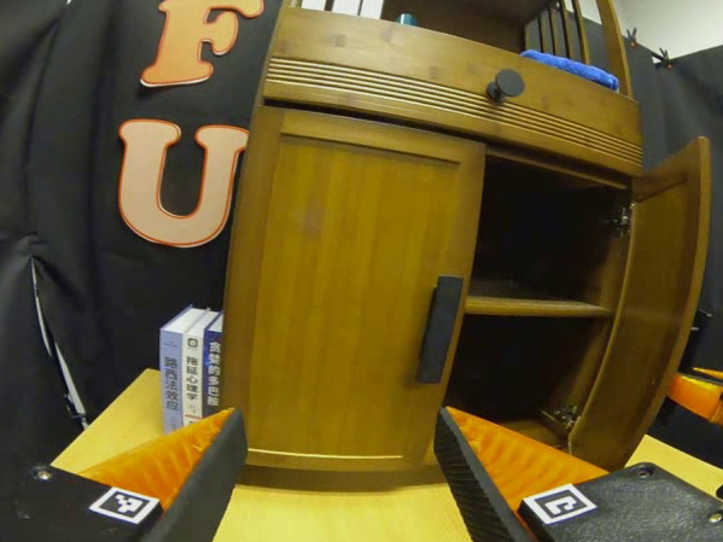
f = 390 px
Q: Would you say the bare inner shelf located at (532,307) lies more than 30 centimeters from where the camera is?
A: Yep.
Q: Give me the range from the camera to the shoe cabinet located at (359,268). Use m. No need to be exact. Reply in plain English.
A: Along the camera's viewing axis, the shoe cabinet located at (359,268) is 0.43 meters out.
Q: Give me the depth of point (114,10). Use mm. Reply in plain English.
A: Measured from the camera, point (114,10) is 612 millimeters away.
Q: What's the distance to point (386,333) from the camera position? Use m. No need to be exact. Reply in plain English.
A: Along the camera's viewing axis, point (386,333) is 0.45 meters out.
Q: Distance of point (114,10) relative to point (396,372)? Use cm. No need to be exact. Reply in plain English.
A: A straight line from point (396,372) to point (114,10) would be 112 centimeters long.
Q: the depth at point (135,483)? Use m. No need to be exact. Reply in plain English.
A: Looking through the camera, point (135,483) is about 0.08 meters away.
